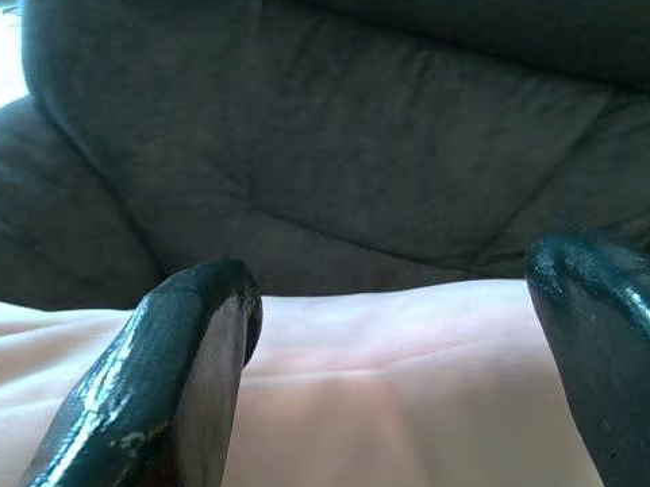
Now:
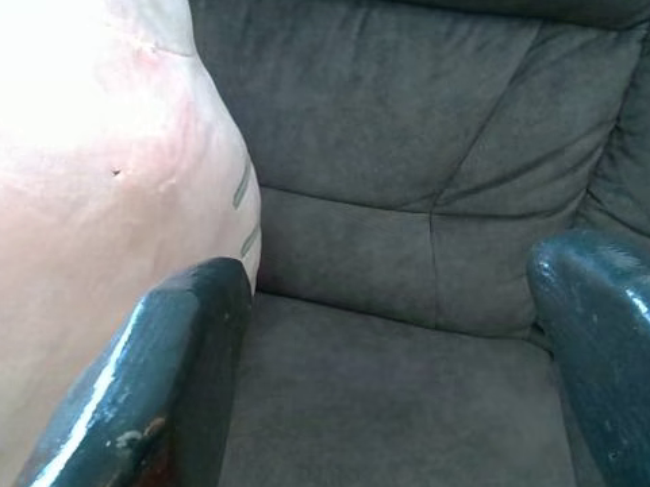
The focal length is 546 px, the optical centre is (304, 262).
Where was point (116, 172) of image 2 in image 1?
moved
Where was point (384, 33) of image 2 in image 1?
[445, 80]
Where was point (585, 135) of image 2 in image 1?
[644, 213]
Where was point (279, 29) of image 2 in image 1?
[332, 62]
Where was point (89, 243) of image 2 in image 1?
hidden
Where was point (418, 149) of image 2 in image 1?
[464, 206]
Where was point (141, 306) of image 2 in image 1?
on the gripper
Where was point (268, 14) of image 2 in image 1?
[322, 45]
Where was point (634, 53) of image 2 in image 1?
out of view
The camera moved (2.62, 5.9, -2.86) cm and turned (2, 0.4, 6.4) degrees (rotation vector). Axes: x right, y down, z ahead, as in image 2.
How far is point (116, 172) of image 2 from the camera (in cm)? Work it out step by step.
In image 1: it moved, so can't triangulate
Estimated depth ≈ 27.5 cm
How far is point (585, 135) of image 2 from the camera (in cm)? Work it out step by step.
In image 1: (644, 213)
Lens distortion: small
Corrected for the turn = (644, 213) rotated by (-2, -0.4, -6.4) degrees = (631, 195)
Disparity in y = 195 - 135 = 60 px
Pixels from centre = 195 - 262 = -67 px
Depth = (focal length × move down - pixels from centre × move ahead) / disparity = (546 × 5.9 - (-67) × (-2.86)) / 60 = (3221.4 - 191.62) / 60 = 3029.78 / 60 = 50.5 cm
